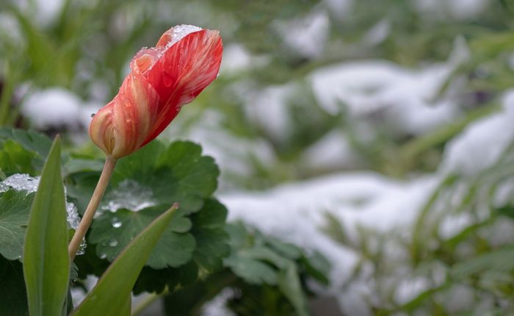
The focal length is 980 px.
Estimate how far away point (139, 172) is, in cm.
46.1
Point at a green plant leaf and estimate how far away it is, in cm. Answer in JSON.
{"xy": [169, 173], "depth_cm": 46.4}
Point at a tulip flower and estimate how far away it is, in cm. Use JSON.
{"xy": [150, 100], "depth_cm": 35.6}
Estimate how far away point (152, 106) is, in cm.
35.8
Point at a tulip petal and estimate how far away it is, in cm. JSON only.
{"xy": [183, 73], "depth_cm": 36.0}
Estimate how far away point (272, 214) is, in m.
0.657
